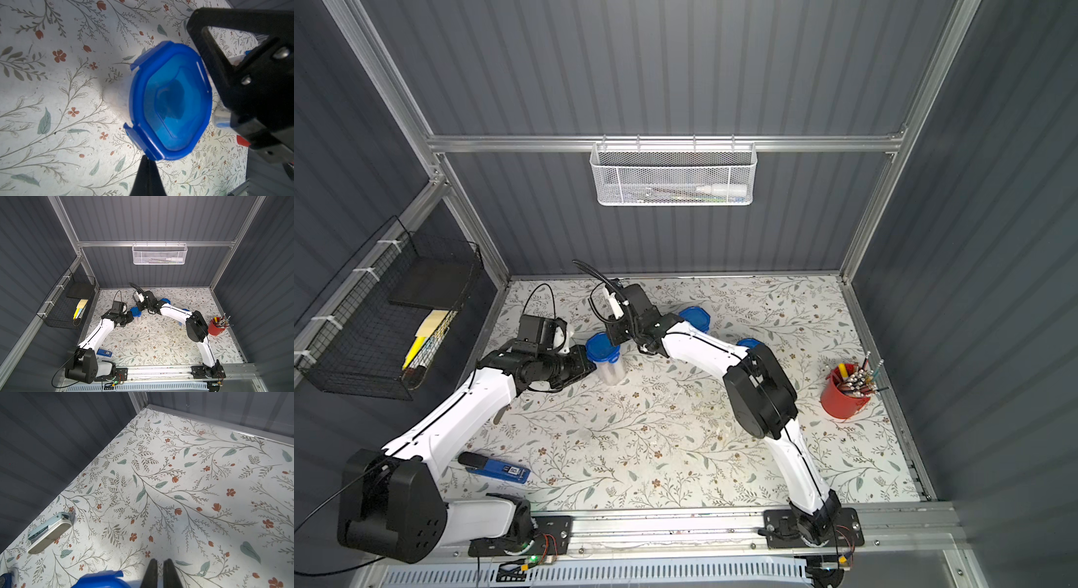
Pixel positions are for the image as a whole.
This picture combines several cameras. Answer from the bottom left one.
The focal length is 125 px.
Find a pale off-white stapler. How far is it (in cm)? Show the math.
Location: (49, 533)
Edges: (44, 522), (56, 538)
Size in pixels = √((56 - 44)² + (538 - 522)²) = 20 px
Actual size ≈ 4.7 cm
Depth = focal length · actual size / size in pixels = 125 · 4.7 / 20 = 29.4 cm
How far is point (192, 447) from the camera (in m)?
0.32
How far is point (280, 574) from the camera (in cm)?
17.8
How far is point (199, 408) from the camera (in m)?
0.38
